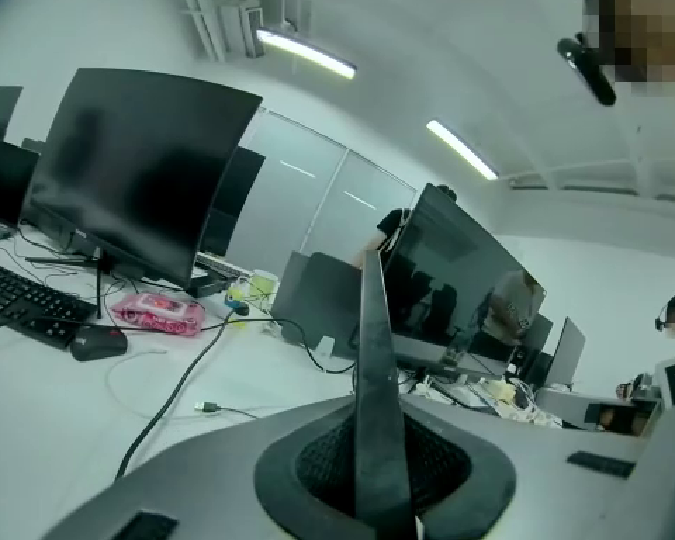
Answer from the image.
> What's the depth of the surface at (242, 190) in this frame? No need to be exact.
about 69 centimeters
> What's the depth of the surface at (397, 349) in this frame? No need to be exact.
about 43 centimeters
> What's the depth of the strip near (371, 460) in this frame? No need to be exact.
about 6 centimeters
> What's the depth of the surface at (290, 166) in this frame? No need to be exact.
about 276 centimeters
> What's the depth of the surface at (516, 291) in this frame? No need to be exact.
about 48 centimeters
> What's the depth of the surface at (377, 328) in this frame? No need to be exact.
about 11 centimeters
